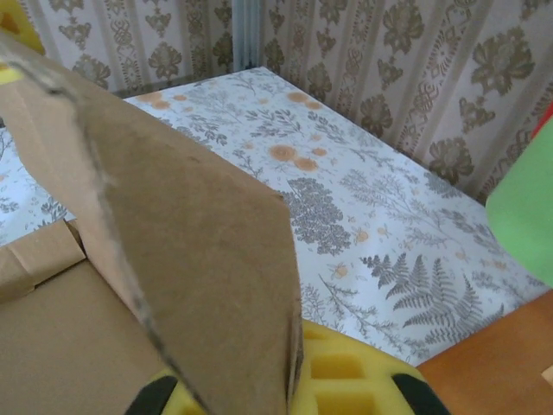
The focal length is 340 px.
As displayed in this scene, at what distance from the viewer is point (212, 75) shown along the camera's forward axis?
0.749 metres

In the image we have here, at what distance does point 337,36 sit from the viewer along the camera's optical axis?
0.552 meters

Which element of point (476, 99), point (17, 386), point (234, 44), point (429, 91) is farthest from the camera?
point (234, 44)

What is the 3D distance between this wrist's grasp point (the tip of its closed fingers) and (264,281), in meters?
0.036

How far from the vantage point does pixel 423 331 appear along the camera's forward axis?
12.16 inches

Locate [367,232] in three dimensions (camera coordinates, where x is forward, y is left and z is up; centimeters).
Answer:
(39.4, -10.3, -2.9)

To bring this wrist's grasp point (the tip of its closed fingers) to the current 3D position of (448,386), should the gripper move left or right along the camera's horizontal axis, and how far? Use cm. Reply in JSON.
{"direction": "right", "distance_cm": 13.1}

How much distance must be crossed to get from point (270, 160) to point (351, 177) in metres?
0.115

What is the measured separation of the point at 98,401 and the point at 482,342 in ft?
1.020

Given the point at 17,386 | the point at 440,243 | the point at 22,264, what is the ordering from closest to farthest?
the point at 17,386 → the point at 22,264 → the point at 440,243

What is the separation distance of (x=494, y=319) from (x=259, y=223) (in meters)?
0.349

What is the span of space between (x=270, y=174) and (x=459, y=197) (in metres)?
0.256

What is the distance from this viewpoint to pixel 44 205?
0.392 metres

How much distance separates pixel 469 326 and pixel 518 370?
51 mm

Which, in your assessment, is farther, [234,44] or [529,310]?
[234,44]

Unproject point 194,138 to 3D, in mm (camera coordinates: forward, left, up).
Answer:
(508, 127, 103)

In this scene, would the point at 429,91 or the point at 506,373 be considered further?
the point at 429,91

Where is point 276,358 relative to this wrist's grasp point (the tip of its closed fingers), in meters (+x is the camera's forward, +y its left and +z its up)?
(-0.030, 0.002, 0.007)

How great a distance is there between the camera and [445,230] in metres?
0.403

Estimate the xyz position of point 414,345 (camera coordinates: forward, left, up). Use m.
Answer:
(0.299, -0.121, -0.123)

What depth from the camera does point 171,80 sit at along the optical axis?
2.293ft

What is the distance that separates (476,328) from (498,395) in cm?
6.8

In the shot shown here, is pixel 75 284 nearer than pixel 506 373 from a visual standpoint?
No

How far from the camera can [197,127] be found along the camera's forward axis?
0.532 m

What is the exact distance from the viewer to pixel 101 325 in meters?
0.284

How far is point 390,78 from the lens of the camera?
50.3 centimetres

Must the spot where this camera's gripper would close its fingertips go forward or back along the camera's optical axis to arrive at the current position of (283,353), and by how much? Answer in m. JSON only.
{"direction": "back", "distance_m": 0.028}
